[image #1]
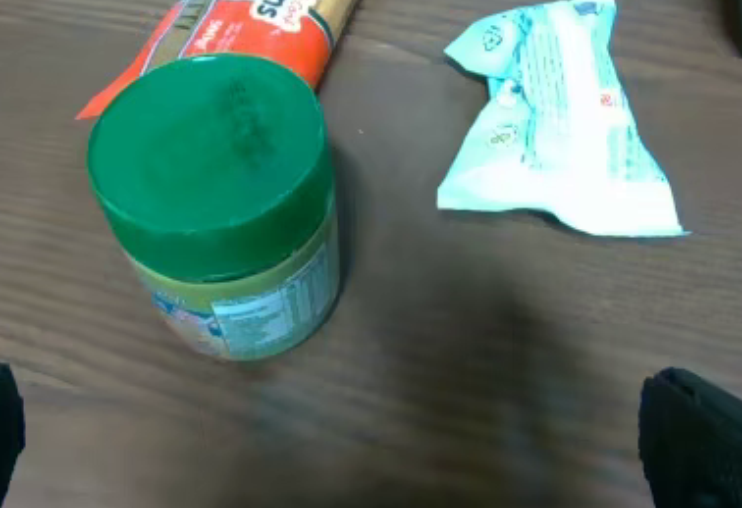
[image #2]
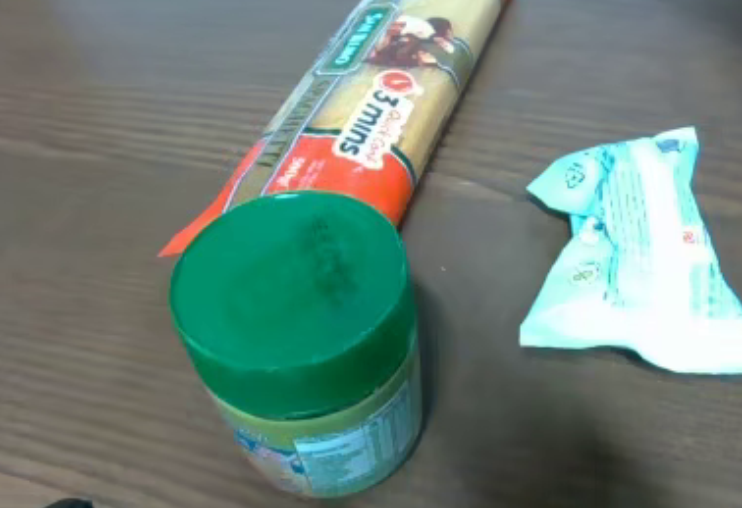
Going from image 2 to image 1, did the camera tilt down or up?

Down.

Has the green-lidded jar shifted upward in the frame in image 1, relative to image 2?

Yes.

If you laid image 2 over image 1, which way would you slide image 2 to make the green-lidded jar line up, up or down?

Up.

